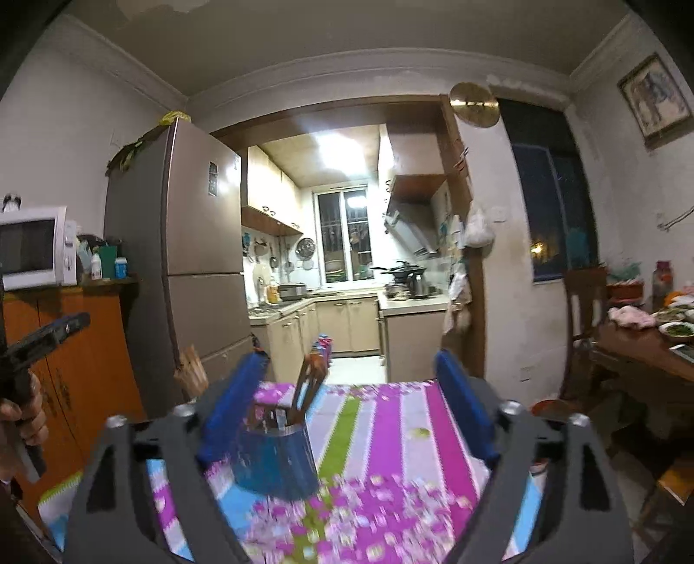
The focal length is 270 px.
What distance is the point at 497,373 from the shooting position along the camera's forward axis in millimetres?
1371

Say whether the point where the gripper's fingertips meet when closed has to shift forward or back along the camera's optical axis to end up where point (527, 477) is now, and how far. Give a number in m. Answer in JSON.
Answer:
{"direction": "back", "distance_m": 0.084}

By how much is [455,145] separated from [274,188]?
1.893 metres

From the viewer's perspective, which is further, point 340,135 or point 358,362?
point 358,362

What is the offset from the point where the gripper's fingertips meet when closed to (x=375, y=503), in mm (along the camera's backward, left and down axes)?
(-153, -36, 270)

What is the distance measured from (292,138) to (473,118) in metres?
1.603

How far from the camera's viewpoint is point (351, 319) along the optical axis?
3.201 metres

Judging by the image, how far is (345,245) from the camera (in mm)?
3724

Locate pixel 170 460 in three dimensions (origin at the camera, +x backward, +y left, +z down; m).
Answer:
(-0.051, 0.051, 0.050)

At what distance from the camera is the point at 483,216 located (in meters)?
1.299

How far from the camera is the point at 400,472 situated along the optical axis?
347mm

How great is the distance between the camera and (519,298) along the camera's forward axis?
1.343 m

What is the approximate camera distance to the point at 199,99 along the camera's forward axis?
143.4 cm

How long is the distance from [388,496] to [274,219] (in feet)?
8.486

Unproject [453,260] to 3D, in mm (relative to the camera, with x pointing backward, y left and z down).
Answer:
(-1799, -749, -189)

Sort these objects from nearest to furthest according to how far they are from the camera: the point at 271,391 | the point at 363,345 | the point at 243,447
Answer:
the point at 243,447 < the point at 271,391 < the point at 363,345

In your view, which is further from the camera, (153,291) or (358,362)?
(358,362)

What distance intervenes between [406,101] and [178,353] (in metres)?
1.817

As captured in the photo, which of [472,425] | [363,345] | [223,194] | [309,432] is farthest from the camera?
[363,345]

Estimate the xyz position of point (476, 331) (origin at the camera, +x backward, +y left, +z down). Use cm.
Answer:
(-143.1, -75.1, 26.2)

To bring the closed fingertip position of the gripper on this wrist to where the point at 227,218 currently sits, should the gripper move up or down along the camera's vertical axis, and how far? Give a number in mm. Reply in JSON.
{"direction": "up", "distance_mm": 388}

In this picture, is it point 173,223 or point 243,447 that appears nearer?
point 243,447

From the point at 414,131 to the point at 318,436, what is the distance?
189.1 centimetres

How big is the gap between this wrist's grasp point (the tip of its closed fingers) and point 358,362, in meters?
3.036

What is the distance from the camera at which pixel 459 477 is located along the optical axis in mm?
303

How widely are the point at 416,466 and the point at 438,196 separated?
2019 mm

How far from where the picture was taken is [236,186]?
1.307 metres
